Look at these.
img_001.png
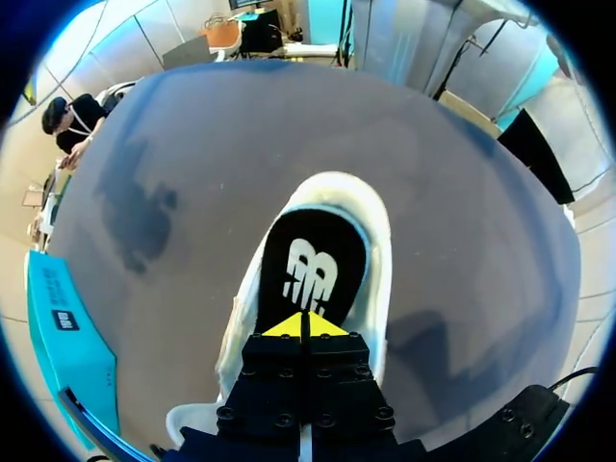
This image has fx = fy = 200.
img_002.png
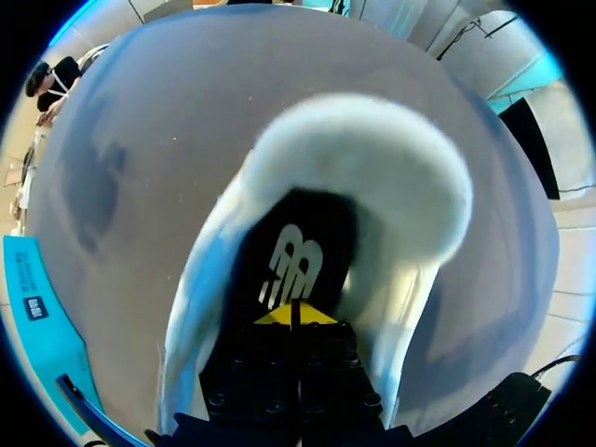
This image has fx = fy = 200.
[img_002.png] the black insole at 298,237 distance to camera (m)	0.105
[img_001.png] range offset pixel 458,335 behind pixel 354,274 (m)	0.061
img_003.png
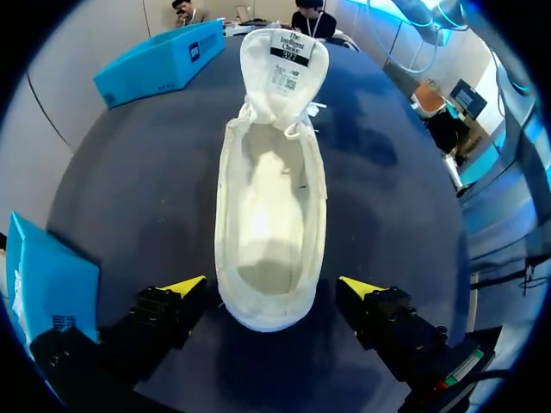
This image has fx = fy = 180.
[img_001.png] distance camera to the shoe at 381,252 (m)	0.101
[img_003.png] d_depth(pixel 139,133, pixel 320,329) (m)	0.101
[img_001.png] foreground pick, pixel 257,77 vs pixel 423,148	pixel 423,148
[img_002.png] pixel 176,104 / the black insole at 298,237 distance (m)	0.187
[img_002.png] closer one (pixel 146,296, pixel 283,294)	pixel 283,294
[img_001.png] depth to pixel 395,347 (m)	0.170
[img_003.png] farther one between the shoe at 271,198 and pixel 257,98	shoe at 271,198
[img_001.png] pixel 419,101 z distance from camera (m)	0.256
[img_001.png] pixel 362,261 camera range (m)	0.099
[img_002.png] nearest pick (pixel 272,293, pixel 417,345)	pixel 272,293
